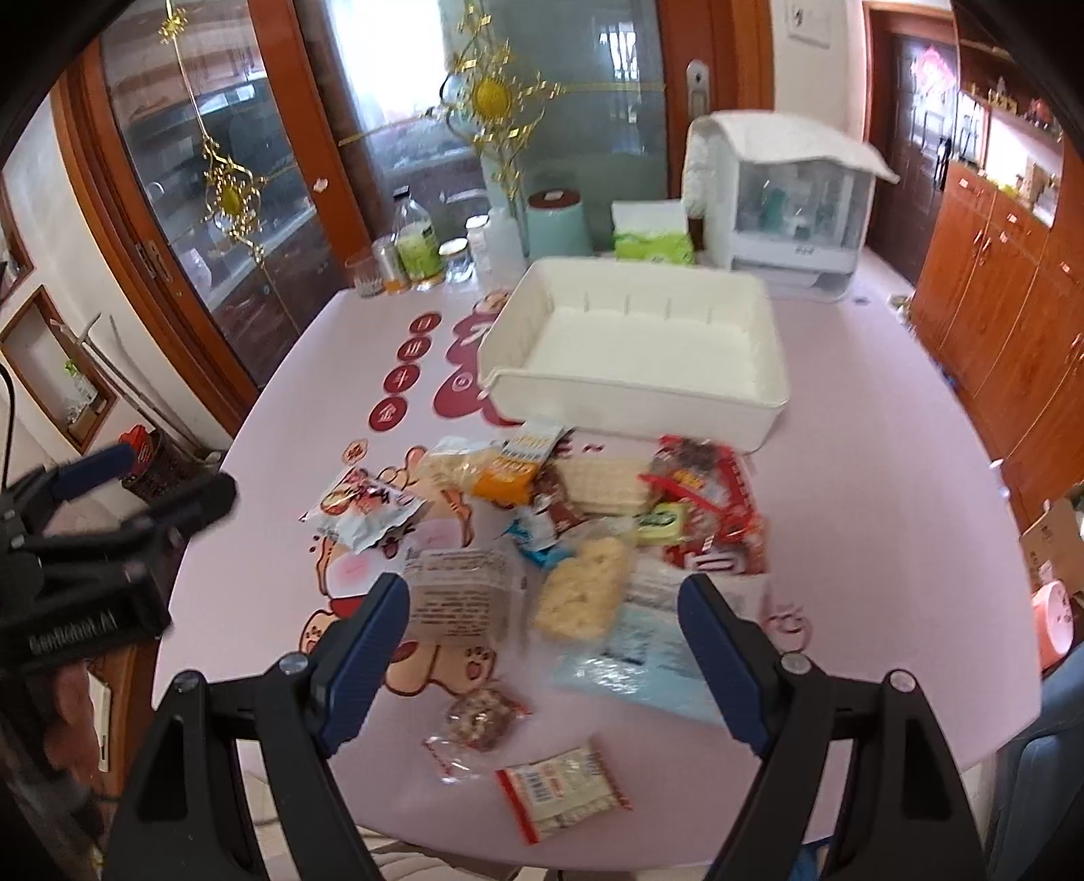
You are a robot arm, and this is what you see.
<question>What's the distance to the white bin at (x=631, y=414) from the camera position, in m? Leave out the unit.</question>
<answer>0.388</answer>
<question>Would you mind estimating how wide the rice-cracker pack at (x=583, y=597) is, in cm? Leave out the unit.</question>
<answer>6.1</answer>
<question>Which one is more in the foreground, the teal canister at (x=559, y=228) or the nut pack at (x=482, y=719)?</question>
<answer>nut pack</answer>
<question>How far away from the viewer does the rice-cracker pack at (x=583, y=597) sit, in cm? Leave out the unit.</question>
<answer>28.7</answer>
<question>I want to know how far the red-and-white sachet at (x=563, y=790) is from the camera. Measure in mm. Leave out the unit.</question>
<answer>231</answer>
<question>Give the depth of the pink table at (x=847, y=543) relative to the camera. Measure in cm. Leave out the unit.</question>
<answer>31.6</answer>
